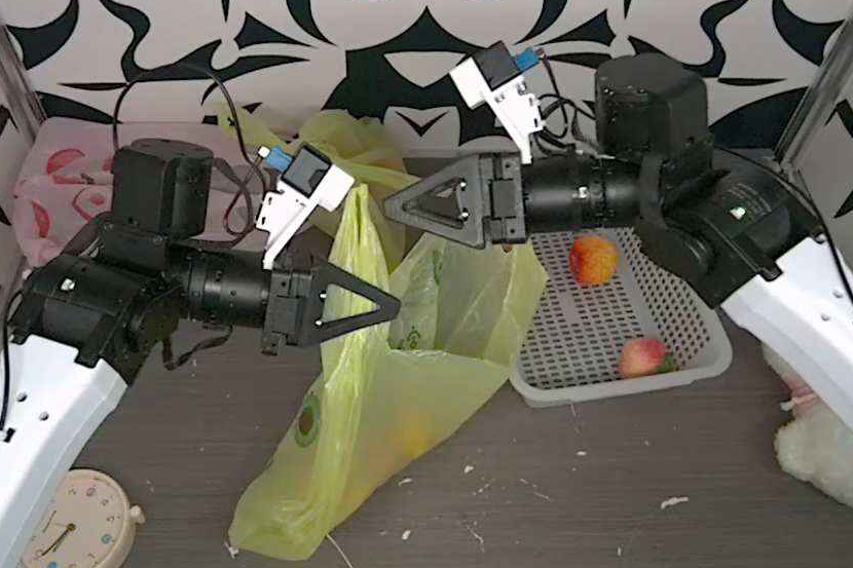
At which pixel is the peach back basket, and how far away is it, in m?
(640, 358), 0.929 m
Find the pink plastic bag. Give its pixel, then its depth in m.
(56, 197), 1.105 m
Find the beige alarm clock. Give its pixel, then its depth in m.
(84, 536), 0.832 m
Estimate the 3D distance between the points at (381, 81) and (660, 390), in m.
0.59
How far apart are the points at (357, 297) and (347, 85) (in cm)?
63.9
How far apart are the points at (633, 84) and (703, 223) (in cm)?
9.7
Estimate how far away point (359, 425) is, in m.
0.62
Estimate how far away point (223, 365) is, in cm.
59.7
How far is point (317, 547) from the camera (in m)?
0.70
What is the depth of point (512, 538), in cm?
86.3
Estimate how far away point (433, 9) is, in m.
1.08
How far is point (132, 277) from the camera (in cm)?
49.7
